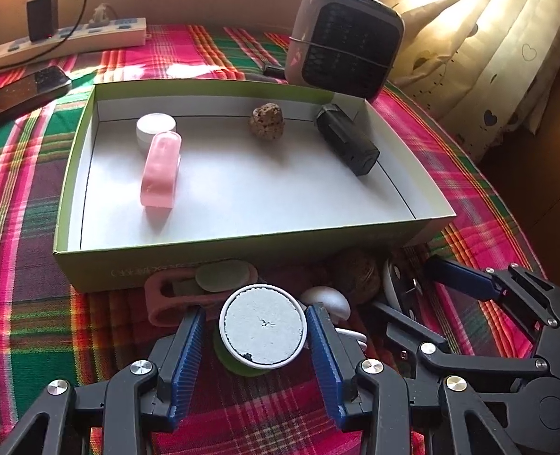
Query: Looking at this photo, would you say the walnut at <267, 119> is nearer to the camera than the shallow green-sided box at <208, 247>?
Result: Nope.
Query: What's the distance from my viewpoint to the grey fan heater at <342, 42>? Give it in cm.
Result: Roughly 24.7 centimeters from the viewpoint.
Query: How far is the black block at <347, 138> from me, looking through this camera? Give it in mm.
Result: Approximately 221 millimeters.
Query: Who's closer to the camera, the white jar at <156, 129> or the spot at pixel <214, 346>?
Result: It looks like the spot at pixel <214, 346> is nearer.
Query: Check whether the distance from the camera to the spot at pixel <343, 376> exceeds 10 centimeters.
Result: Nope.
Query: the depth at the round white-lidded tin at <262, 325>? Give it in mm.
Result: Around 103 millimeters.
